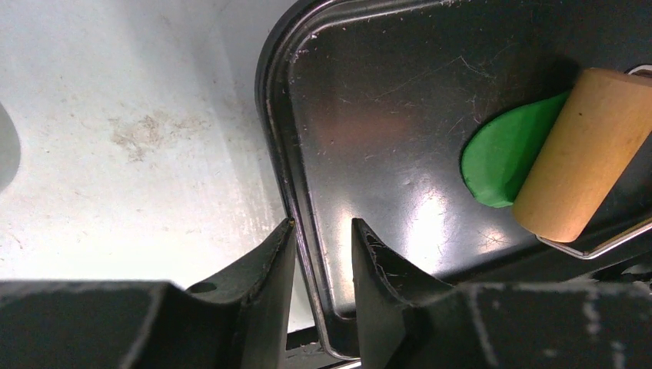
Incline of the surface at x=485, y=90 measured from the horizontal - 0 deg
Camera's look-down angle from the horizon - 54 deg
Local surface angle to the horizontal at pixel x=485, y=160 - 2 deg
